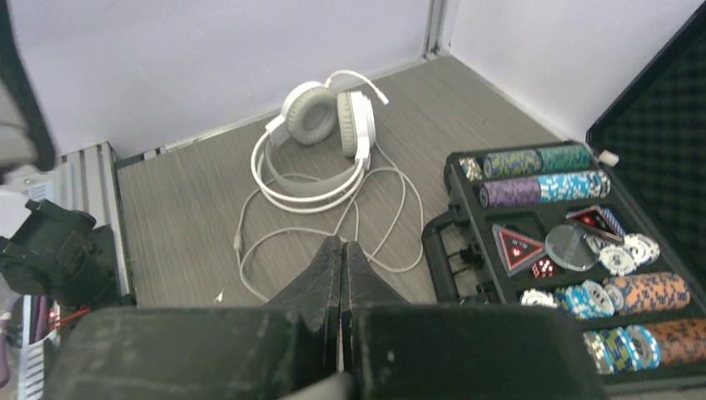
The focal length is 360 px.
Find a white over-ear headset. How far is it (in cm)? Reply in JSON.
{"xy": [315, 107], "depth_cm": 59.0}
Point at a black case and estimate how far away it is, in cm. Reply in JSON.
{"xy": [650, 128], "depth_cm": 45.8}
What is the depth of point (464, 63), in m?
0.78
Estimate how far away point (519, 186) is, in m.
0.47
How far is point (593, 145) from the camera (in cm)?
52.2
